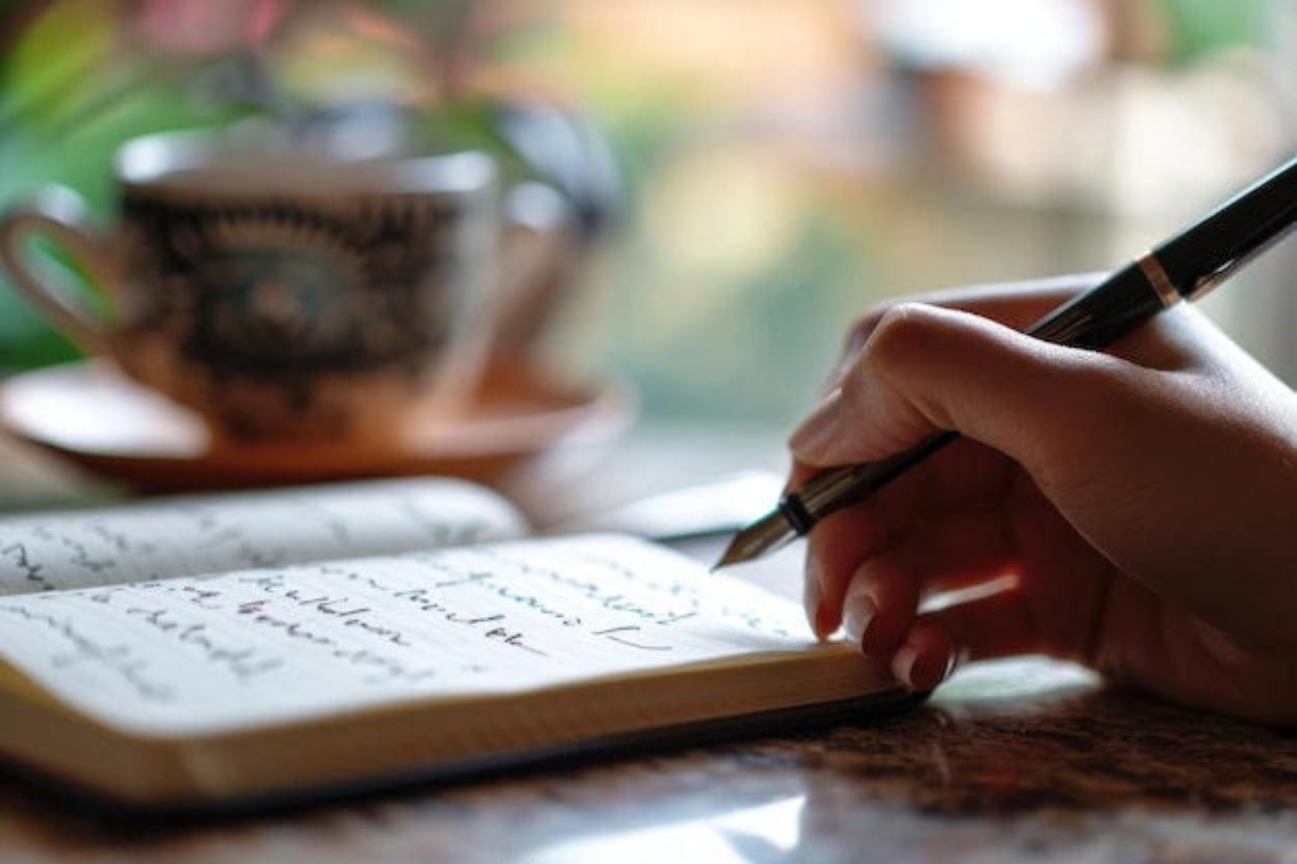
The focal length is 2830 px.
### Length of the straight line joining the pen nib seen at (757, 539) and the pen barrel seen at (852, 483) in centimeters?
Best guess: 3.0cm.

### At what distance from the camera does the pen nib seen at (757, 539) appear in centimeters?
Roughly 62.5cm from the viewpoint.

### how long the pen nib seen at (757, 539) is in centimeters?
Best guess, 2.0cm.

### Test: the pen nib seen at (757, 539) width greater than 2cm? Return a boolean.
False

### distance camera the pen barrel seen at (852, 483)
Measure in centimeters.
Estimated at 60.7cm.

